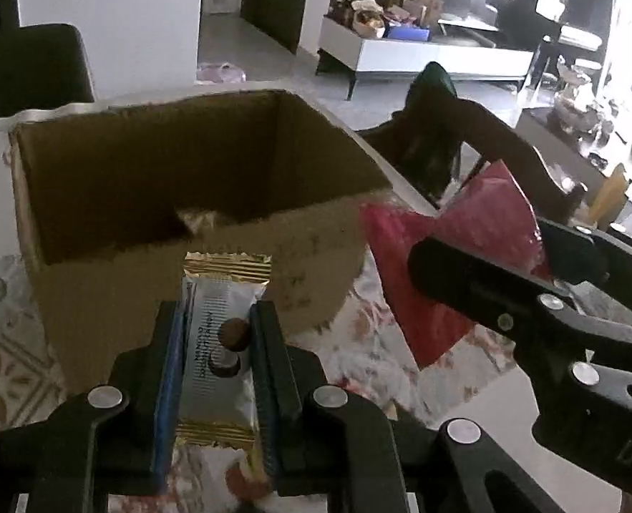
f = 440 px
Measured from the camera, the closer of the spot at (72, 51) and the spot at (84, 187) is the spot at (84, 187).
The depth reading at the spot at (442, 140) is 73.4 cm.
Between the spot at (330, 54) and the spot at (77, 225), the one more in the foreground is the spot at (77, 225).
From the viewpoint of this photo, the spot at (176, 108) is 31.0 cm away.
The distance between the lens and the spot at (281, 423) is 7.9 cm.
